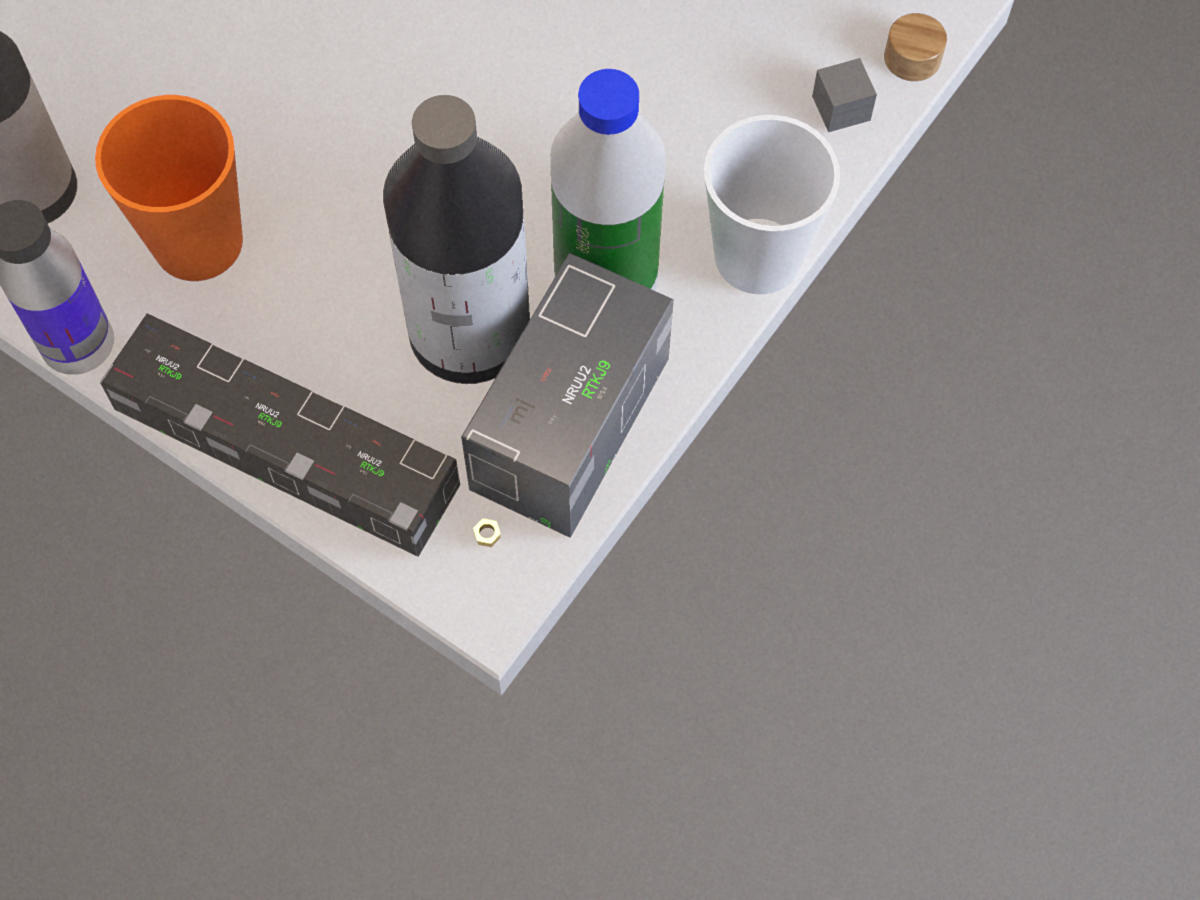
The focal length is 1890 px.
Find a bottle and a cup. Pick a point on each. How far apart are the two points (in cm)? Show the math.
Bottle: at (609, 181), depth ≈ 95.3 cm
Cup: at (768, 191), depth ≈ 108.1 cm
Offset across the image ≈ 9.2 cm
Depth offset = 108.1 - 95.3 = 12.8 cm
Total distance = sqrt(offset across the image^2 + depth offset^2) = sqrt(9.2^2 + 12.8^2) = 15.8 cm
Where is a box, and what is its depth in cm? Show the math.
Position in the image: (568, 394)
Edge pixels: (505, 506), (629, 280)
Apparent span = sqrt((629 - 505)^2 + (506 - 280)^2) = 258 px
Real span ≈ 13.8 cm
Distance = focal length * real span / apparent span = 1890 * 13.8 / 258 = 101.1 cm
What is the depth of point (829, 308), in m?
1.936
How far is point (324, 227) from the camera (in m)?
1.104
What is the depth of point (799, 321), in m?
1.930
